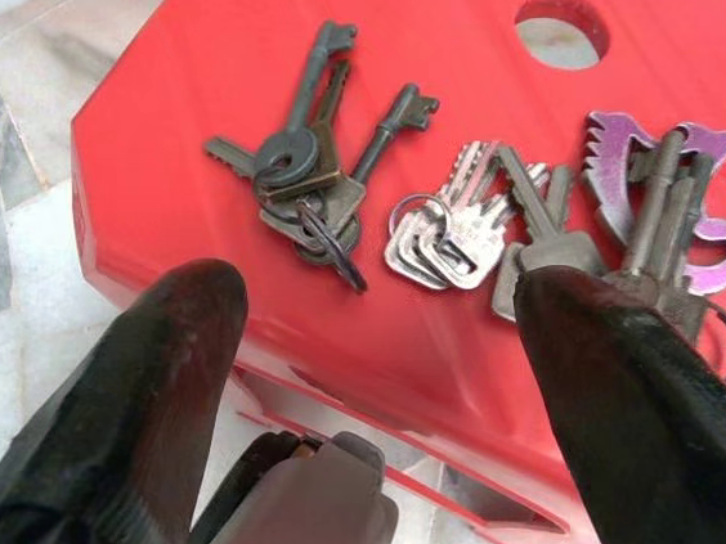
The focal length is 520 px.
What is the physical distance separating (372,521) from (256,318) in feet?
0.518

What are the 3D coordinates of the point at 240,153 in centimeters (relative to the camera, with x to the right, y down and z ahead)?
(-3.5, -3.4, 15.0)

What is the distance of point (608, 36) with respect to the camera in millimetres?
165

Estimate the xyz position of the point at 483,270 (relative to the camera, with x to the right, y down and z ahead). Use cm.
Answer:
(3.1, 0.0, 13.3)

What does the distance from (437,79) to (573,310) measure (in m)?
0.106

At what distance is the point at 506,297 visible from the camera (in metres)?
0.129

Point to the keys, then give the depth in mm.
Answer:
[467, 229], 136 mm

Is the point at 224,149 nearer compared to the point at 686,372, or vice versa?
the point at 686,372

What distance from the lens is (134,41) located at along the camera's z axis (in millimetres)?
170

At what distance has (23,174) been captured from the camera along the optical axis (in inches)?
27.49

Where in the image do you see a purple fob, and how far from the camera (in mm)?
(725, 234), 134 mm

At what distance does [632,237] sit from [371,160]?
7.0 centimetres

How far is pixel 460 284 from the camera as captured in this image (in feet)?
0.433

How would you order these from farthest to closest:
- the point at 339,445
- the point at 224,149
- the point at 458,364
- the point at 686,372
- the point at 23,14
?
the point at 23,14 → the point at 339,445 → the point at 224,149 → the point at 458,364 → the point at 686,372

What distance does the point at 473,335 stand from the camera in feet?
0.432

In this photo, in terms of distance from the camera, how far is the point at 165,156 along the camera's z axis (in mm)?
155

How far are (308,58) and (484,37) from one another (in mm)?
57

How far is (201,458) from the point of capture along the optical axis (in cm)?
7.8

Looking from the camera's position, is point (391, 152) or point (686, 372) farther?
point (391, 152)
